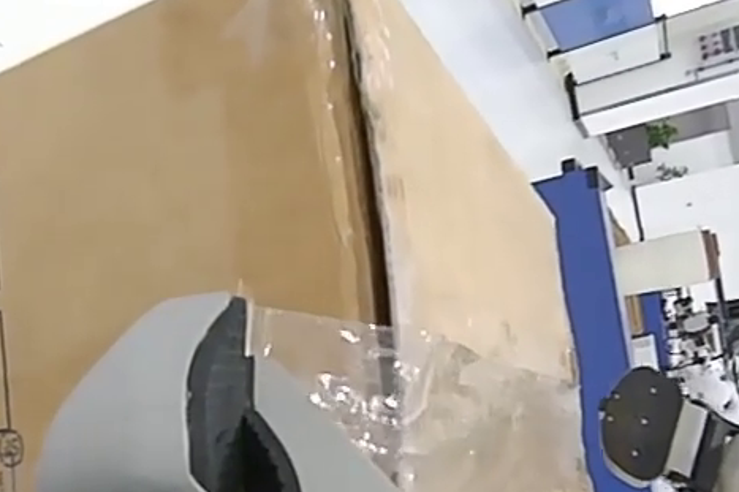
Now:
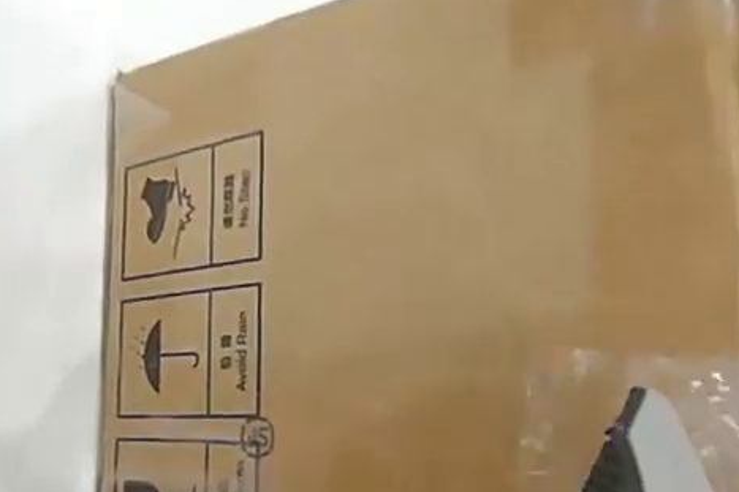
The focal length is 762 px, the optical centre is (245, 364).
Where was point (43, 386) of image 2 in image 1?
out of view
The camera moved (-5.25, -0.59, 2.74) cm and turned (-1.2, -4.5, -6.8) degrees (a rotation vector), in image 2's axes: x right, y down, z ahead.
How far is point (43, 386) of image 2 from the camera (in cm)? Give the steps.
Same point in image 1: out of view, so can't triangulate
Depth by eye ≈ 20.0 cm
